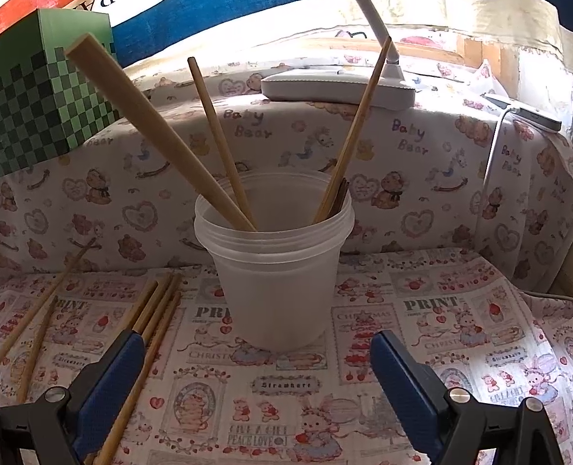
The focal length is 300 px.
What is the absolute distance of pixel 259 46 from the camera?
0.911 feet

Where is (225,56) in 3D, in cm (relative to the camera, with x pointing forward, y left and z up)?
(28.2, 6.3, 19.5)

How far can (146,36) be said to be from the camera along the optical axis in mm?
264

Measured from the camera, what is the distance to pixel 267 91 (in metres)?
0.233

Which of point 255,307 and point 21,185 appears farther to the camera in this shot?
point 21,185

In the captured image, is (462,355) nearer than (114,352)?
No

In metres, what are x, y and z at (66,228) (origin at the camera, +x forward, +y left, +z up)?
(0.249, 0.228, 0.008)

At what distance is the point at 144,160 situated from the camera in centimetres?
22.3

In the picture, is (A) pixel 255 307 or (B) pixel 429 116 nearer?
(A) pixel 255 307

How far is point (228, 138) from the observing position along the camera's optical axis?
221mm

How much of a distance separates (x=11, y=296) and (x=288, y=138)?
368 millimetres

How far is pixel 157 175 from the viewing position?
0.232 m

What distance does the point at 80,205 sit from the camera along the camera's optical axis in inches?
9.39

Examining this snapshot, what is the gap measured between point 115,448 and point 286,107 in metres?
0.271

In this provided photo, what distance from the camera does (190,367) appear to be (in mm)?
188

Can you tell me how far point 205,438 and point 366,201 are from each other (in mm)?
224

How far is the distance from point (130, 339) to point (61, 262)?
0.270 m

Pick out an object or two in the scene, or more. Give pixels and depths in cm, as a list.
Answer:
- cup (277, 286): 16.2 cm
- tablecloth (451, 335): 19.9 cm
